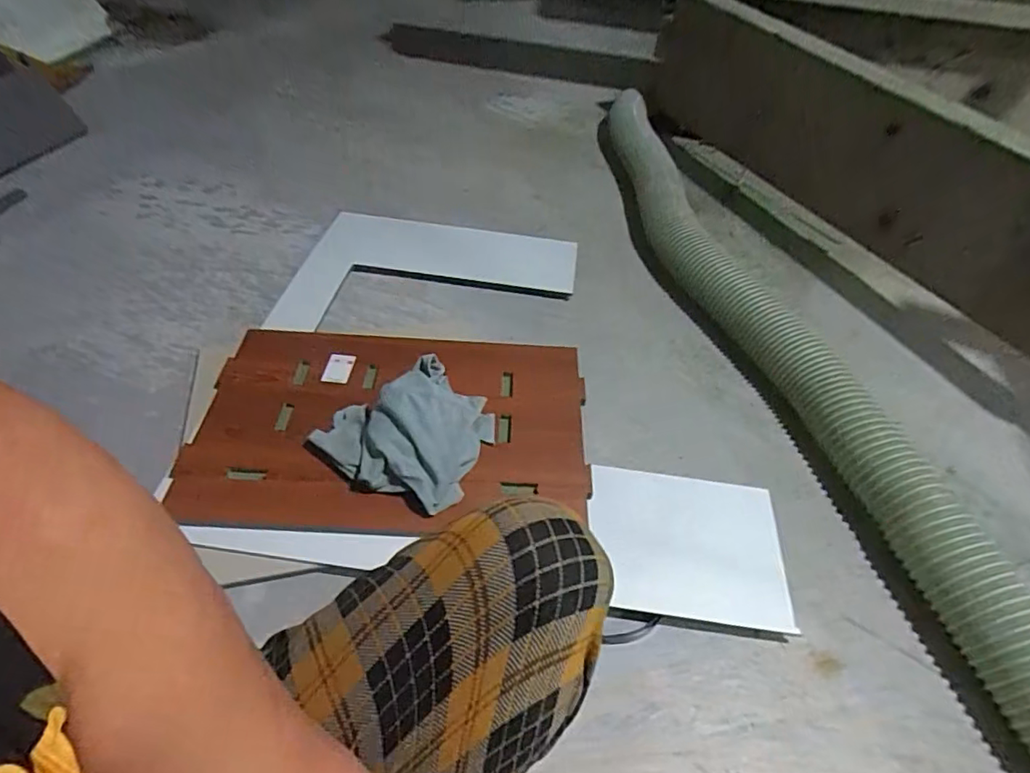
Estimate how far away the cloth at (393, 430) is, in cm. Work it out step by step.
Opposite edges: (350, 405), (455, 505)
True span ≈ 20.4 cm
Apparent span = √((455 − 350)² + (505 − 405)²) = 145 px
Focal length ≈ 560 px
Distance from the camera = focal length × true span / apparent span = 560 × 20.4 / 145 = 78.8 cm
